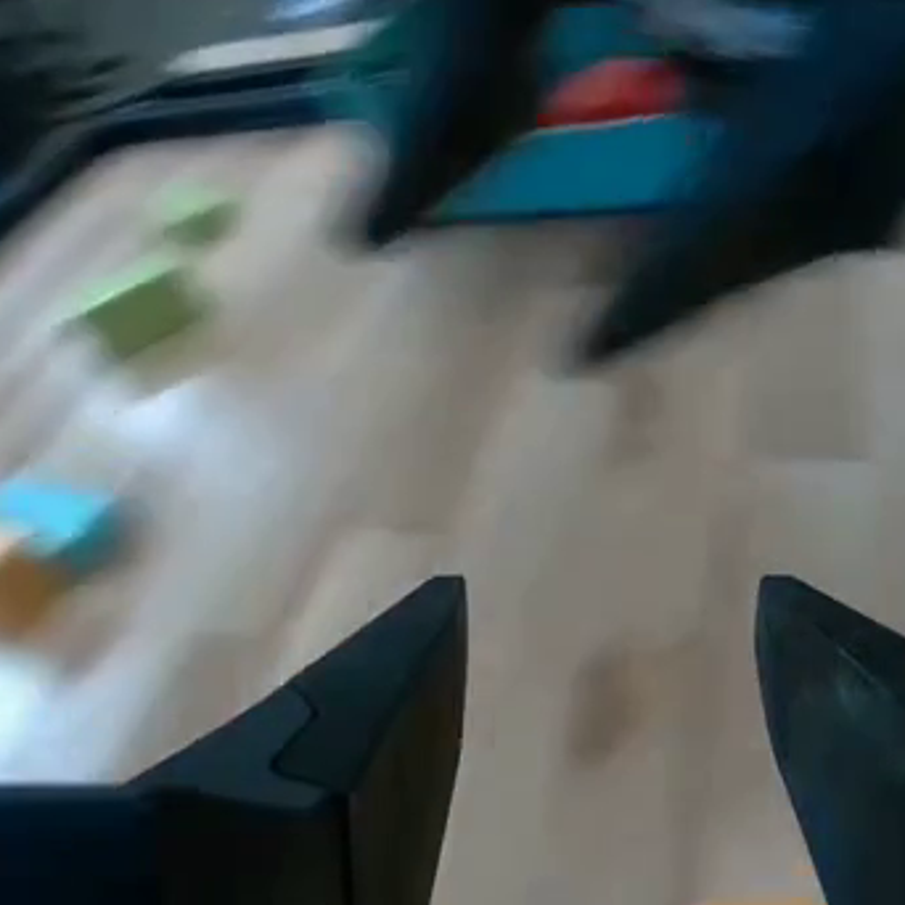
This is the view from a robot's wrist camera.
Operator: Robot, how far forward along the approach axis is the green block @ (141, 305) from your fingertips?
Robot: 0.333 metres forward.
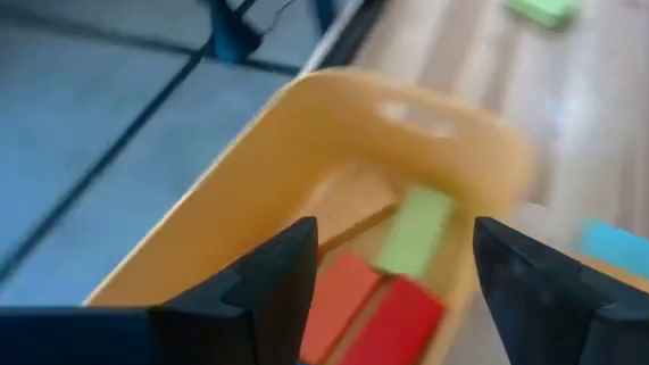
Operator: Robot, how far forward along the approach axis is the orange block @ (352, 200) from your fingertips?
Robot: 0.120 metres forward.
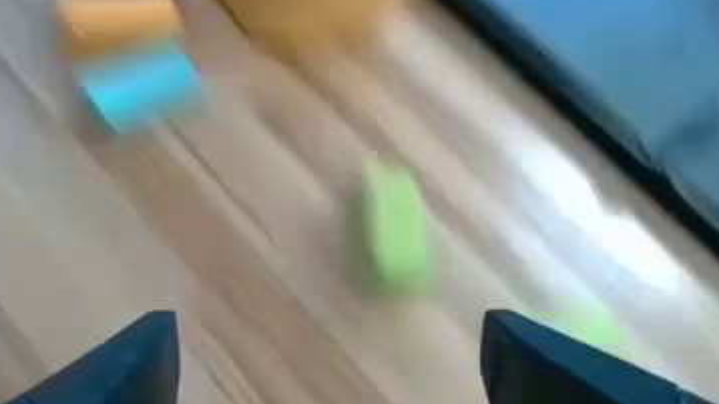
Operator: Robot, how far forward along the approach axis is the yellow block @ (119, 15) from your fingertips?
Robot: 0.267 metres forward.
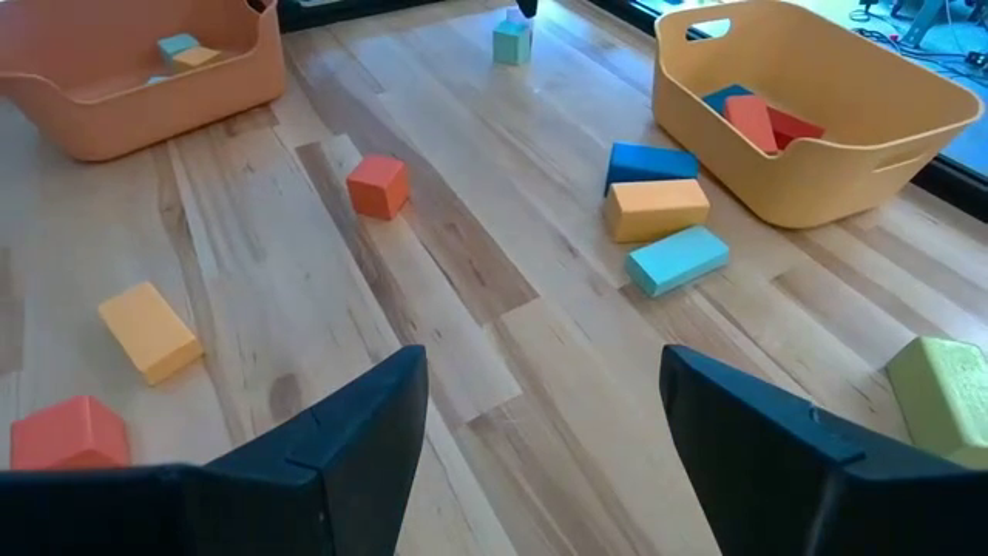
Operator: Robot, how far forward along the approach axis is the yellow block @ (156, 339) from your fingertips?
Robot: 0.140 metres forward.
